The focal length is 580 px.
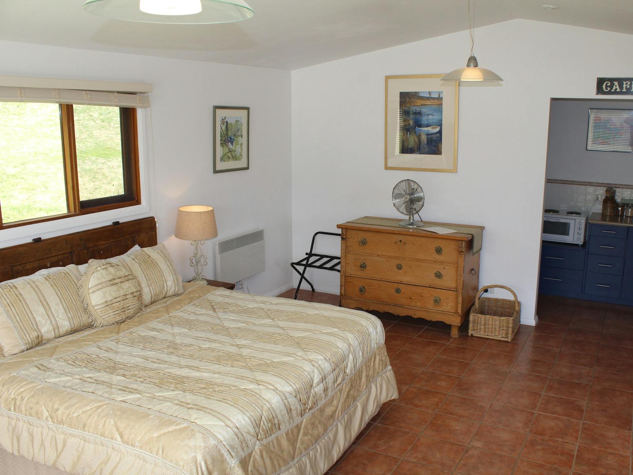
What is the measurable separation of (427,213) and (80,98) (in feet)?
10.8

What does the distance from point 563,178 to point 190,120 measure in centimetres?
410

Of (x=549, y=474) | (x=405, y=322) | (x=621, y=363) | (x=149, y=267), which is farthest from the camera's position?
(x=405, y=322)

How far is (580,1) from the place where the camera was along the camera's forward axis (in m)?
3.75

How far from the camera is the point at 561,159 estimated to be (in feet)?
20.9

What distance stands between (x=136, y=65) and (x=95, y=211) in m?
1.10

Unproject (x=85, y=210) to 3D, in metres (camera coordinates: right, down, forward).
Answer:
(-1.57, -0.18, 3.95)

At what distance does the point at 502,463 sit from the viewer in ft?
10.6

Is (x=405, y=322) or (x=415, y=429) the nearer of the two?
(x=415, y=429)

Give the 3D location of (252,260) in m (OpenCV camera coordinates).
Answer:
(-0.62, 0.22, 5.59)

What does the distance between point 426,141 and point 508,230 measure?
1118 mm

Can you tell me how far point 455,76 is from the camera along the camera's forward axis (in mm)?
3652

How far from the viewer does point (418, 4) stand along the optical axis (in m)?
3.94

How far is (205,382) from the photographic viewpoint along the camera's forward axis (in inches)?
106

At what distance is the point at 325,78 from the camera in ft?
19.2

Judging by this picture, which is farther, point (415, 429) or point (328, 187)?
point (328, 187)

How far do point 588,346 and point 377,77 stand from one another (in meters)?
3.07

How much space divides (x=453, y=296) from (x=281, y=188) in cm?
215

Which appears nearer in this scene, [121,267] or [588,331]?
[121,267]

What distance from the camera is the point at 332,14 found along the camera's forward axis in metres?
3.89

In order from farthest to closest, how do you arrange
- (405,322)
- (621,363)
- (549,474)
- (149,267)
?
(405,322)
(621,363)
(149,267)
(549,474)

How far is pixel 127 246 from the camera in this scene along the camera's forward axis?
4.20 m

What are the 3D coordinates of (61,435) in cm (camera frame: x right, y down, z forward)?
(-109, 84, 249)
